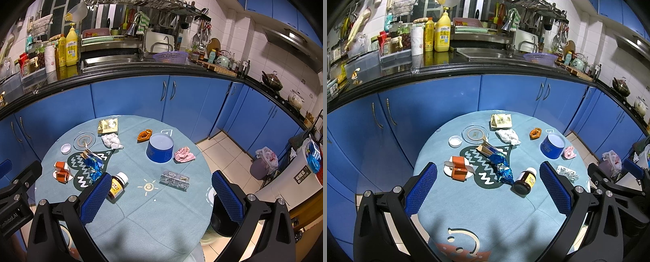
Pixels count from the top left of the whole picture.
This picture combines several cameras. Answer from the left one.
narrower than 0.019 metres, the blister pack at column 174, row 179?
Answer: no
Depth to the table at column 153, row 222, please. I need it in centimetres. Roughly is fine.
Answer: It's roughly 23 centimetres from the lens.
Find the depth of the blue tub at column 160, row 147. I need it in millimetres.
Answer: It's about 330 millimetres away.
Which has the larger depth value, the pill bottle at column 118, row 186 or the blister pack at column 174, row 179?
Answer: The blister pack is the more distant one.
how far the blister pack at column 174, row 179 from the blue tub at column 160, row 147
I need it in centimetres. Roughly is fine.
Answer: 9 centimetres or so.
